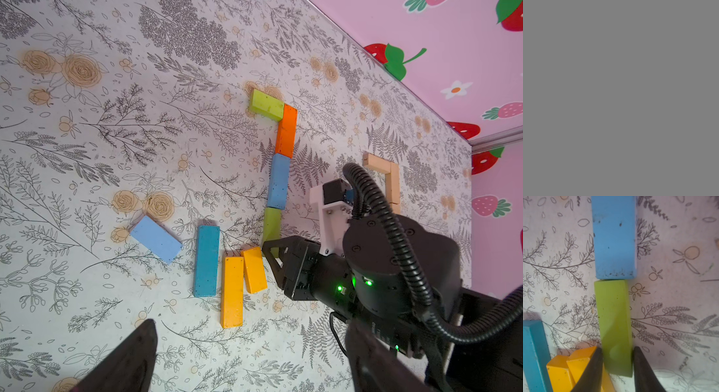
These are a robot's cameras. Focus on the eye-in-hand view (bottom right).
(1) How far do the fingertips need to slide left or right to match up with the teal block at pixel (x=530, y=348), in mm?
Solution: left: 94 mm
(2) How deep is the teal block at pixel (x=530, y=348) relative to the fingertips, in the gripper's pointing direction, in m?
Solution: 0.017 m
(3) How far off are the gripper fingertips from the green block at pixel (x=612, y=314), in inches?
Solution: 1.5 in
